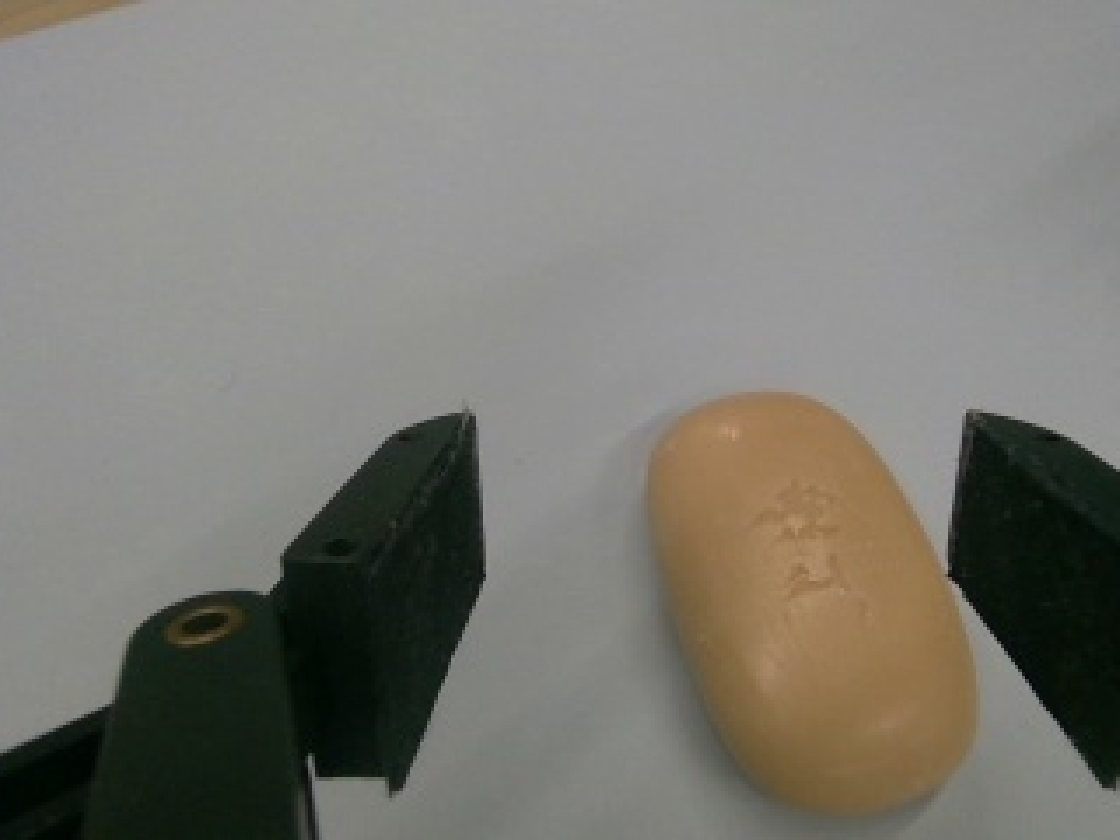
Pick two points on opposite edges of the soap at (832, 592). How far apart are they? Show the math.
Actual size ≈ 5.5 cm
Edges: (682, 653), (932, 553)
Size in the image = √((932 − 682)² + (653 − 553)²) = 269 px
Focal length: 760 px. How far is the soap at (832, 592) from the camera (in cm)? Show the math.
Distance = focal length × actual size ÷ size in the image = 760 × 5.5 ÷ 269 = 15.5 cm
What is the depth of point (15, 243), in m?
0.224
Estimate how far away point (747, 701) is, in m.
0.142
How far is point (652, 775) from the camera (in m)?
0.152
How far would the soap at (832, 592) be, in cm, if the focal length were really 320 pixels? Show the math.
Distance = focal length × actual size ÷ size in the image = 320 × 5.5 ÷ 269 = 6.5 cm
